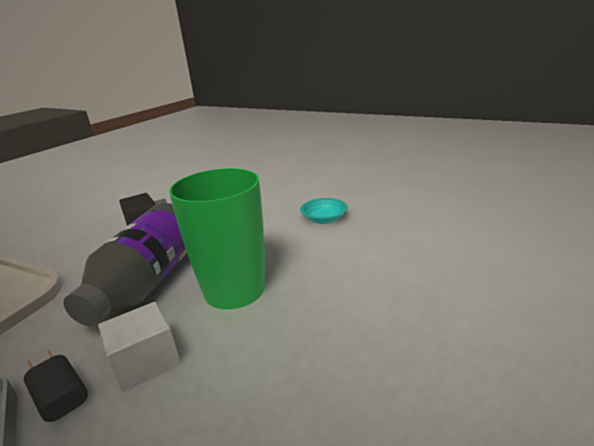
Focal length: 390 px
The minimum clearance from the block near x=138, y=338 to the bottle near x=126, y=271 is 0.022 meters.
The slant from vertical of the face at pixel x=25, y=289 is 90 deg.
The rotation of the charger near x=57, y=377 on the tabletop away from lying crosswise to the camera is 45 deg.
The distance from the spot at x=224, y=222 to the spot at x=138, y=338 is 0.094 meters.
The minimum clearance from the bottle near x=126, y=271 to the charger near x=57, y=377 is 0.026 meters.
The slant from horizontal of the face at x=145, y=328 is 0 deg.
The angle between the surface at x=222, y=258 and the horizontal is 86 deg.
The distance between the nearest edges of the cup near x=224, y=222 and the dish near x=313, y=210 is 0.100 meters.
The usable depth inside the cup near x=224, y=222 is 0.098 meters.
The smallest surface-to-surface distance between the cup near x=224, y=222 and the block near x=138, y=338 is 0.040 meters.
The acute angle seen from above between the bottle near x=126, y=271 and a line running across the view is 76 deg.
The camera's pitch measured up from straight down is 63 deg.
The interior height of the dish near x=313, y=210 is 0.009 meters.
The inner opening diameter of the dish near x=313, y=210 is 0.047 meters.
